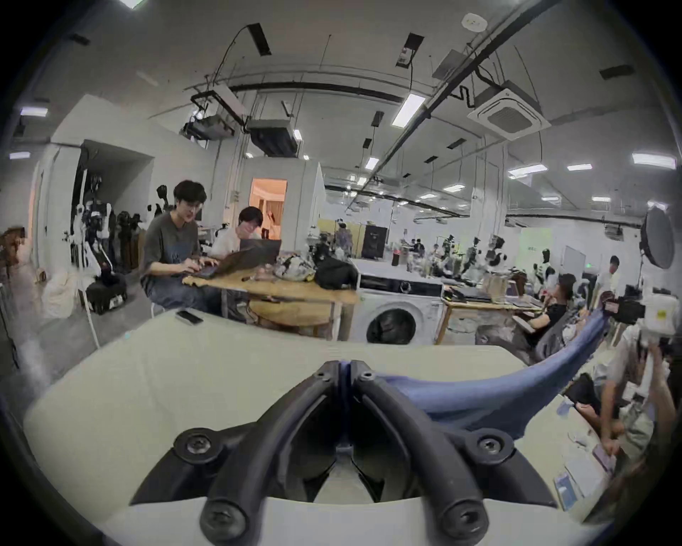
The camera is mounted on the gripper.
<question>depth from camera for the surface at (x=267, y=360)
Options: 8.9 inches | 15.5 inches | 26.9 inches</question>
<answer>26.9 inches</answer>
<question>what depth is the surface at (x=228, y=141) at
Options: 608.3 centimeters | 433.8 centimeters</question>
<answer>433.8 centimeters</answer>
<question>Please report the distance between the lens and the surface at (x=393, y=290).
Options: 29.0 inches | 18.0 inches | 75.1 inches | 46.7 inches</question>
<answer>46.7 inches</answer>
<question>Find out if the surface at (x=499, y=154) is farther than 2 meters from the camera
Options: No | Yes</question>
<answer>Yes</answer>
